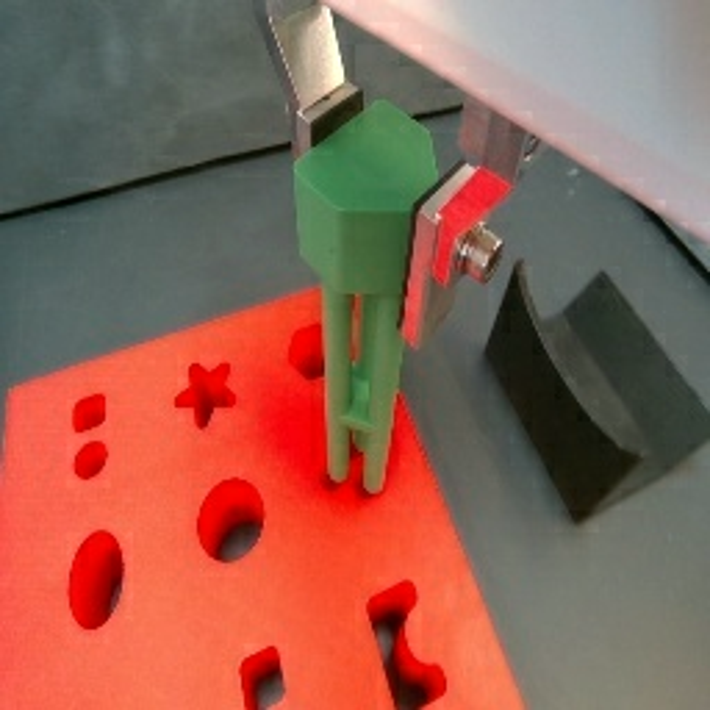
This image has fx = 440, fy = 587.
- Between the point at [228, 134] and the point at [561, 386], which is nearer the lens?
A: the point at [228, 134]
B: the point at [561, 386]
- B: the point at [561, 386]
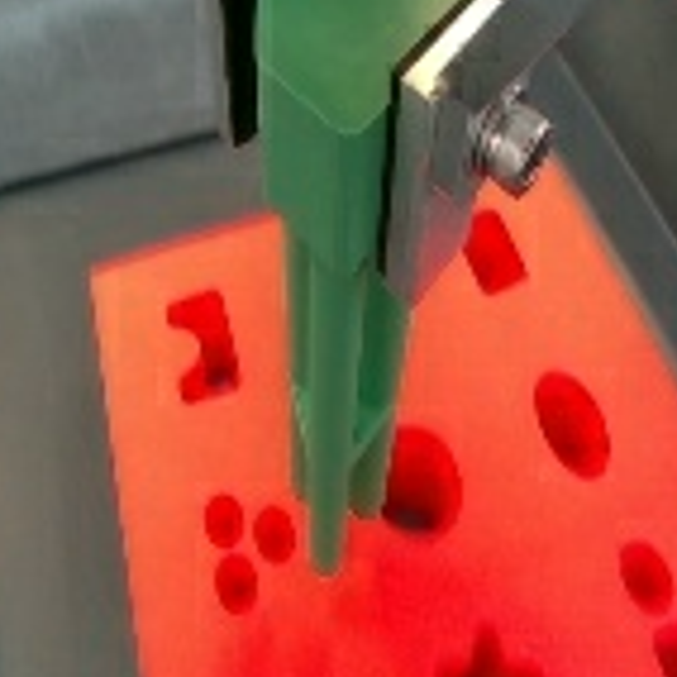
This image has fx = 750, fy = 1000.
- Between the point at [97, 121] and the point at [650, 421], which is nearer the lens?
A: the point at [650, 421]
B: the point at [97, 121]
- A: the point at [650, 421]
